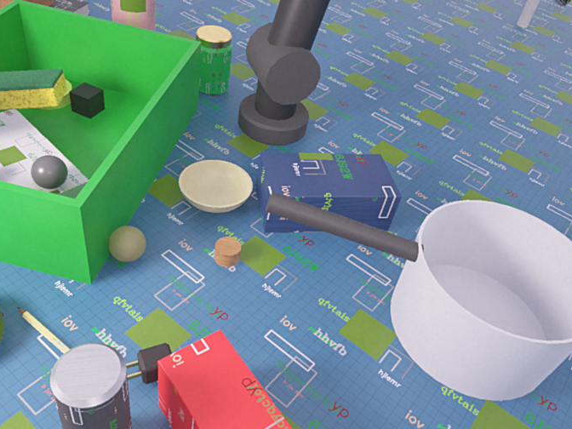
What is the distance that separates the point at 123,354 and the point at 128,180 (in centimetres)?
21.0

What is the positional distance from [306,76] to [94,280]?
419 mm

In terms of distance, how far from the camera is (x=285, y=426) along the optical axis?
1.430ft

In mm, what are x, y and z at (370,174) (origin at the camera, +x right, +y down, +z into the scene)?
(116, -54, 730)

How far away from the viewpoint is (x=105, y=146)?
2.575 ft

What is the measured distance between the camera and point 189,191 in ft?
2.398

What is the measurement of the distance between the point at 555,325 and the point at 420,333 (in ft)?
0.603

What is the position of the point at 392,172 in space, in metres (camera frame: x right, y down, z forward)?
(0.171, -0.068, 0.854)

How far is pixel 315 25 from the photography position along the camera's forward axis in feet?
2.484

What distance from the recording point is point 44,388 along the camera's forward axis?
510 millimetres

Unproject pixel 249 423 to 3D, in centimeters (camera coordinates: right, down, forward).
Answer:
(-2.9, 17.0, 43.3)

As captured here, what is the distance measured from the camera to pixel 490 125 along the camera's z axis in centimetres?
101.3

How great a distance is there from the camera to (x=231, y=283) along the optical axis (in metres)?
0.639

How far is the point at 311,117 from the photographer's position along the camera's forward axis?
93.5 centimetres

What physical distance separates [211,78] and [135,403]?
1.881 feet

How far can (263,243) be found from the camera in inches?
27.35
